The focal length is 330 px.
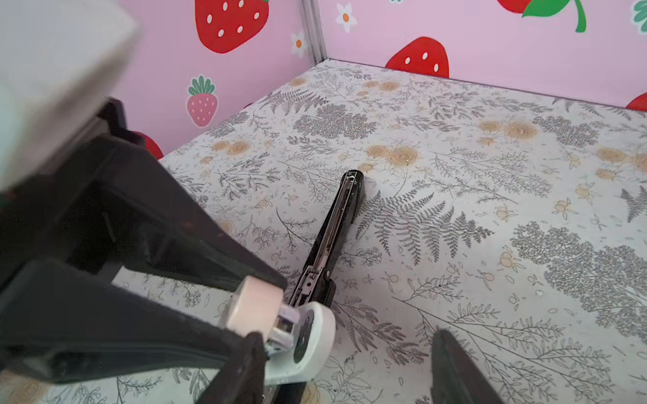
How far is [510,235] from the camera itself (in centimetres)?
33.3

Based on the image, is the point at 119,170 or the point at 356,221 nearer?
the point at 119,170

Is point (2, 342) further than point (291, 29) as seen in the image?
No

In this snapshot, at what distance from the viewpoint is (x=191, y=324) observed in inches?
4.63

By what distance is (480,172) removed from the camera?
40.5 cm

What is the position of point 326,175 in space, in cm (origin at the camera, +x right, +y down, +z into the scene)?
(0.6, -3.7, 46.8)

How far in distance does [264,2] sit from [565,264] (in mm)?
709

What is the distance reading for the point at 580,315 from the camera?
10.53 inches

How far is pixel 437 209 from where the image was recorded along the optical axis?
380 millimetres

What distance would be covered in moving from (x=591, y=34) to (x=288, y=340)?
579 mm

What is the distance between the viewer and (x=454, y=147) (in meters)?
0.451

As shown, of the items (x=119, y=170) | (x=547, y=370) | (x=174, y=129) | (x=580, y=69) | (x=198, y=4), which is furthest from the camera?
(x=174, y=129)

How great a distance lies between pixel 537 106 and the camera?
0.476 metres

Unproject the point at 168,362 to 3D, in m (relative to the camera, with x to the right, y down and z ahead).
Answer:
(-0.057, 0.055, 0.136)

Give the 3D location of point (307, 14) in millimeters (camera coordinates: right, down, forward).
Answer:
(-36, -431, 769)

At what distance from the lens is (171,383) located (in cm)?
31.3

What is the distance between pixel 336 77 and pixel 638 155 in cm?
52.6

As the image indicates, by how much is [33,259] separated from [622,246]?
0.414 meters

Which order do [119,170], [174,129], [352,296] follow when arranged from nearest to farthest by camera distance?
1. [119,170]
2. [352,296]
3. [174,129]

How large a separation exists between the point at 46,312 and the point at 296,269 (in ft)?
0.897

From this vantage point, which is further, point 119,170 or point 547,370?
point 547,370

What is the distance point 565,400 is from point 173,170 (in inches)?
22.00

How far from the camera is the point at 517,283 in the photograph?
29.8 centimetres
